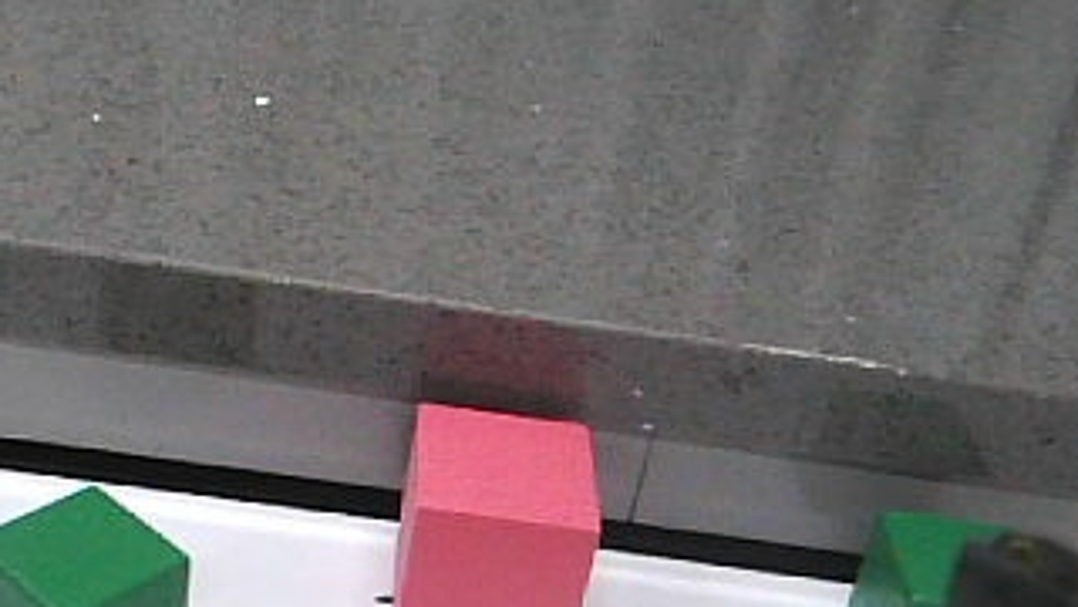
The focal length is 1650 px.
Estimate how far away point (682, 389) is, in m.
0.575
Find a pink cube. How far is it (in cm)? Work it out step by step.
Position in the image: (496, 544)
Opposite edges: (400, 526), (594, 551)
Span in the image = √((594 - 400)² + (551 - 526)²) = 196 px
Real span ≈ 6.2 cm
Distance from the camera = focal length · real span / span in the image = 1650 · 6.2 / 196 = 52.2 cm
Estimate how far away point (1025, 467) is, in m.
0.582
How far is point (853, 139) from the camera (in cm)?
75.0
